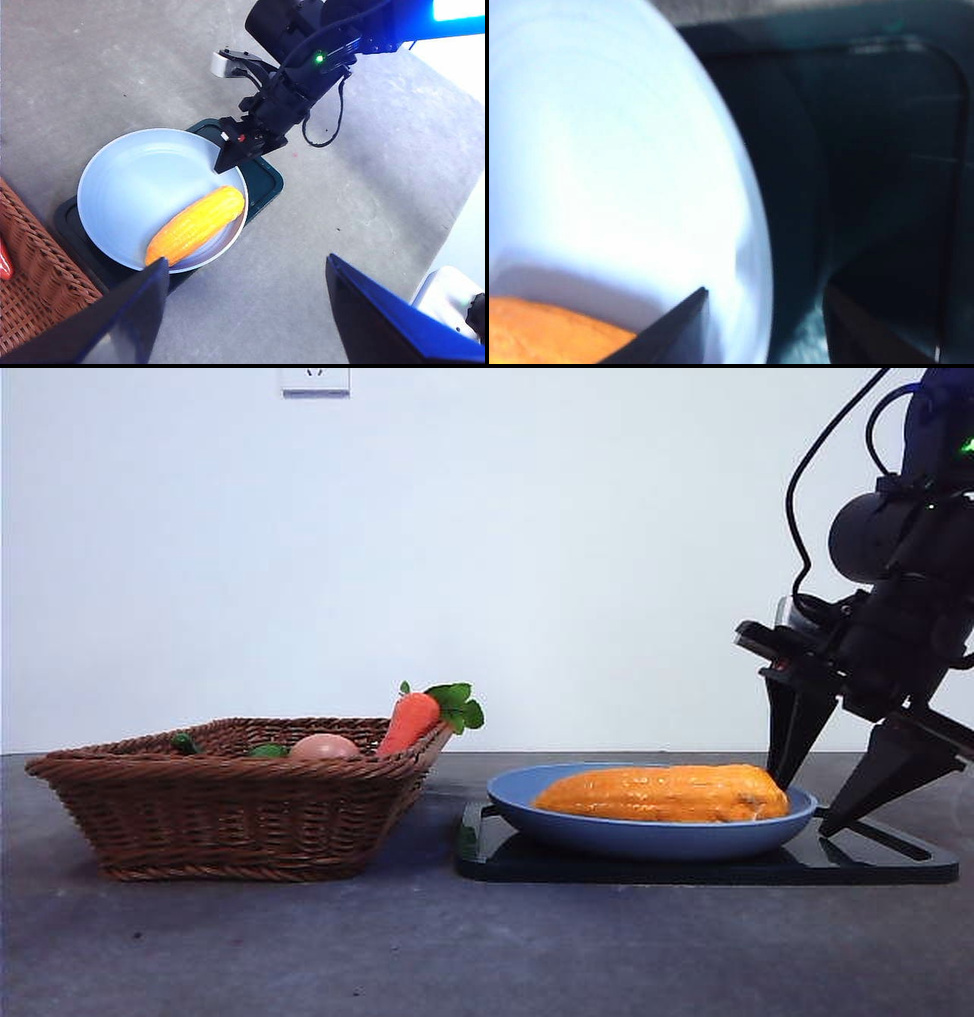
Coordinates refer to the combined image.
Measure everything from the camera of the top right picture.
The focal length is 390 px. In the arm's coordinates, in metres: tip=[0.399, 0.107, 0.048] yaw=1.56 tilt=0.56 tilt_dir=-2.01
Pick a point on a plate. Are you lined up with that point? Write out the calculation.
Plate: at (610, 171)
Spot straight below the gripper: (775, 294)
Offset right in the picture ≈ -0.073 m
Offset up in the picture ≈ 0.036 m
Picture right, in the arm's axes = (cos(yaw), sin(yaw)) = (cos(1.56), sin(1.56)) = (0.011, 1.000)
Picture up, in the arm's axes = (-sin(yaw), cos(yaw)) = (-1.000, 0.011)
Move = offset right × picture right + offset up × picture up = -0.073 × (0.011, 1.000) + 0.036 × (-1.000, 0.011) = (-0.037, -0.073) m
Target = tip + move = (0.399, 0.107) + (-0.037, -0.073) = (0.362, 0.034) m
Length of the move = √((-0.037)² + (-0.073)²) = 0.082 m
Lined up (within 0.02 m)? 0.082 ≥ 0.02, so no
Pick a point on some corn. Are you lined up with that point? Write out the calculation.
Corn: at (531, 345)
Spot straight below the gripper: (775, 294)
Offset right in the picture ≈ -0.087 m
Offset up in the picture ≈ -0.029 m
Picture right, in the arm's axes = (cos(yaw), sin(yaw)) = (cos(1.56), sin(1.56)) = (0.011, 1.000)
Picture up, in the arm's axes = (-sin(yaw), cos(yaw)) = (-1.000, 0.011)
Move = offset right × picture right + offset up × picture up = -0.087 × (0.011, 1.000) + (-0.029) × (-1.000, 0.011) = (0.028, -0.087) m
Target = tip + move = (0.399, 0.107) + (0.028, -0.087) = (0.427, 0.020) m
Length of the move = √(0.028² + (-0.087)²) = 0.091 m
Lined up (within 0.02 m)? 0.091 ≥ 0.02, so no
